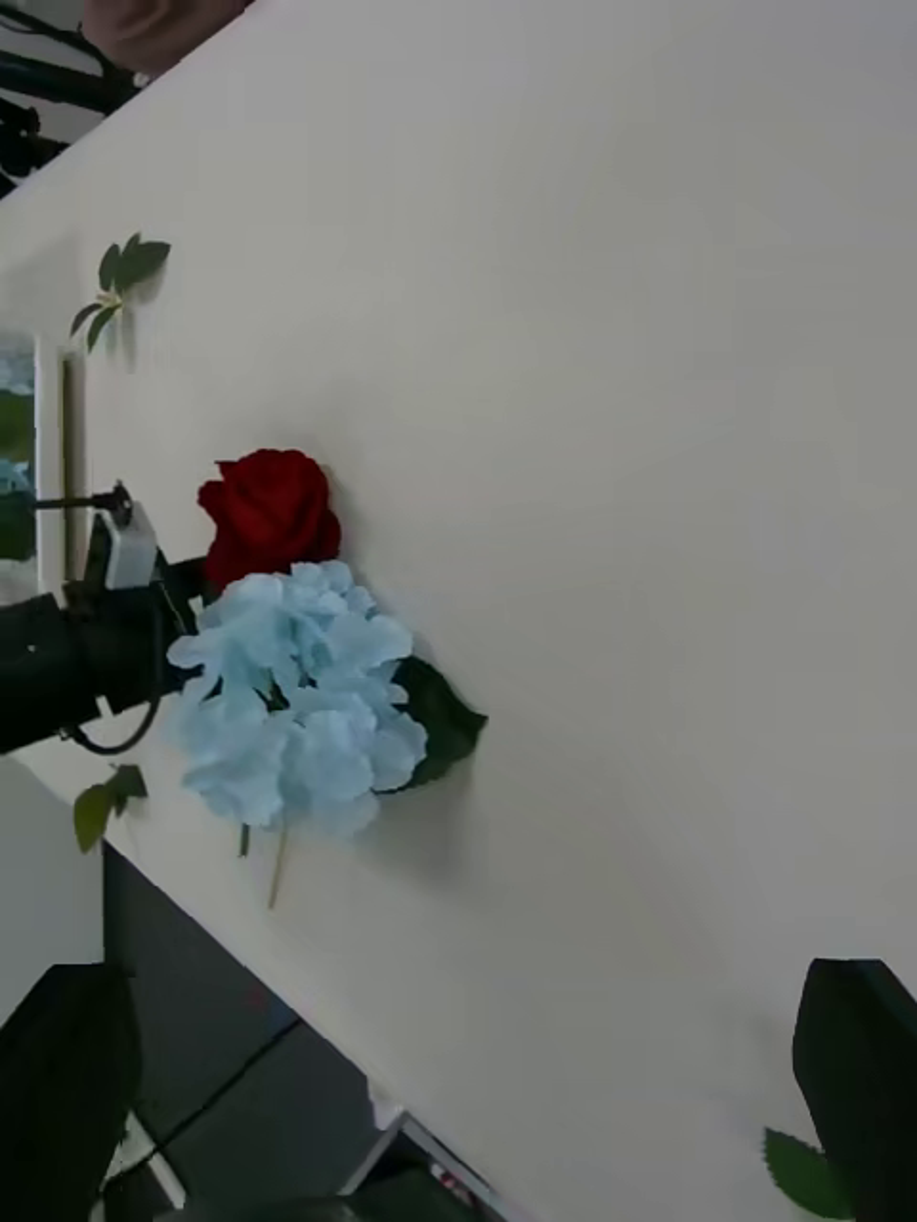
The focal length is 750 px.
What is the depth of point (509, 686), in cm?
39.7
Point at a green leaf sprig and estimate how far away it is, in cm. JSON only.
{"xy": [119, 270], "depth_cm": 68.1}
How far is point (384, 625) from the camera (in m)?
0.441
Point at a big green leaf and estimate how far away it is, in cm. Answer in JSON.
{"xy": [90, 816], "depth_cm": 73.9}
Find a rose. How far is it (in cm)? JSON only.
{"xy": [262, 510], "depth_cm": 45.1}
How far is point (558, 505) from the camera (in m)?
0.368
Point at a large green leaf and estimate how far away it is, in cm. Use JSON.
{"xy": [807, 1177], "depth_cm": 29.9}
